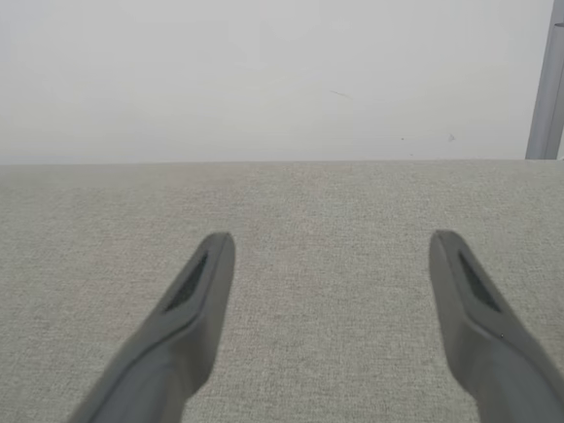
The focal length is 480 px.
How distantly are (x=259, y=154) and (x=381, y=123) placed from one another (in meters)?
0.176

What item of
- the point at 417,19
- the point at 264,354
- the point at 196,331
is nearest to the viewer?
the point at 196,331

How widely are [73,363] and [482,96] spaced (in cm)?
54.7

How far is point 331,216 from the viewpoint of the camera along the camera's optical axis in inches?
14.67

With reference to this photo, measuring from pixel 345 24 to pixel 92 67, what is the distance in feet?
1.089

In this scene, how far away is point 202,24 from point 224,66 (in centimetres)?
5.8

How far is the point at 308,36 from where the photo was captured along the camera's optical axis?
1.901ft

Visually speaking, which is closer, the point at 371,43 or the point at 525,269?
the point at 525,269

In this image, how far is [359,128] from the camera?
0.641m

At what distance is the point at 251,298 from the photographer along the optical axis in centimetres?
30.4

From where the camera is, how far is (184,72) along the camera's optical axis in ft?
2.034

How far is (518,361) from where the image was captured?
7.6cm

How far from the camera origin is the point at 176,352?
81 mm

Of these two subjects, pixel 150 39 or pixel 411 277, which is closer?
pixel 411 277

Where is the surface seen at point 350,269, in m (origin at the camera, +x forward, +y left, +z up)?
(0.317, -0.045, -0.038)

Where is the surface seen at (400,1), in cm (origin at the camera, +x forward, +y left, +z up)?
(54.6, -14.2, 25.3)

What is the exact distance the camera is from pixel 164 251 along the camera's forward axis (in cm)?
34.9

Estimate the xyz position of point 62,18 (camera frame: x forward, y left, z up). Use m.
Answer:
(0.594, 0.274, 0.240)

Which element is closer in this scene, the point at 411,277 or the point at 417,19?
the point at 411,277

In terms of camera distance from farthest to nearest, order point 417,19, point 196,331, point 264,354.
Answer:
1. point 417,19
2. point 264,354
3. point 196,331

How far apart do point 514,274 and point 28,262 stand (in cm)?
33.3

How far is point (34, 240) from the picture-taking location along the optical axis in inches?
14.87

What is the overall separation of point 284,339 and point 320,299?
0.036m
